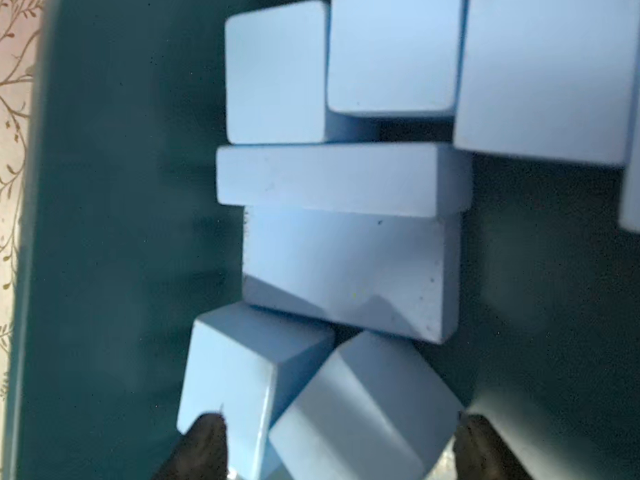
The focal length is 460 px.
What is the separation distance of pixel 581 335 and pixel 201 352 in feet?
0.310

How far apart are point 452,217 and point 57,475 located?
11.4cm

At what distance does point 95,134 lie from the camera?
111 mm

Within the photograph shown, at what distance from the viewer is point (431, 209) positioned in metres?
0.095

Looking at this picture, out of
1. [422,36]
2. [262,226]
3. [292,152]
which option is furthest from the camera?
[262,226]

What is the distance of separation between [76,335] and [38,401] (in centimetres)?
1.5

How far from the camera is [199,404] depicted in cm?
13.1

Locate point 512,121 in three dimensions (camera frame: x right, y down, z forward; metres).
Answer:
(0.035, -0.020, 0.081)

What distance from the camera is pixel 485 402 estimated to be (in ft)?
0.399

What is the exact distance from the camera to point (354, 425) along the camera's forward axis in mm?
105

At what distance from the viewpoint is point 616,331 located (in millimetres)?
104

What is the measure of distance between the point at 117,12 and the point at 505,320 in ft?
0.380

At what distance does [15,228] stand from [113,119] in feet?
0.552

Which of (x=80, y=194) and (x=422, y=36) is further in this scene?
(x=80, y=194)

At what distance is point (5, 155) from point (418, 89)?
0.788 feet

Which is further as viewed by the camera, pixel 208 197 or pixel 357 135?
pixel 208 197

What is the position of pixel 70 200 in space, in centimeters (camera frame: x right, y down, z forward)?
(-5.8, -0.9, 11.1)

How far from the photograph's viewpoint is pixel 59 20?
0.324 feet

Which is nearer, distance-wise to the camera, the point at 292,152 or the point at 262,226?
the point at 292,152

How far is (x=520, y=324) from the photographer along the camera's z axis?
115 millimetres

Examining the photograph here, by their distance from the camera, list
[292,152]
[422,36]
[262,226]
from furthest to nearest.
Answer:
1. [262,226]
2. [292,152]
3. [422,36]

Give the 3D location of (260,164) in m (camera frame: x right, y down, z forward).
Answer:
(-0.014, -0.018, 0.114)

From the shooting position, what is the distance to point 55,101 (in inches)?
4.07
